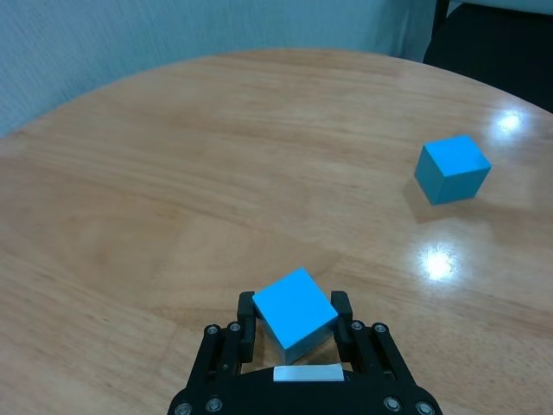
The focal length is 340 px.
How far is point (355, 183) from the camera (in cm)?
24.6
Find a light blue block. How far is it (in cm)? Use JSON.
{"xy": [294, 314], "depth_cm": 15.7}
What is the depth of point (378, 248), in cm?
21.4
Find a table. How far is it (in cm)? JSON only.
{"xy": [174, 191], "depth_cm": 26.2}
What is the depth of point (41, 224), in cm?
25.7
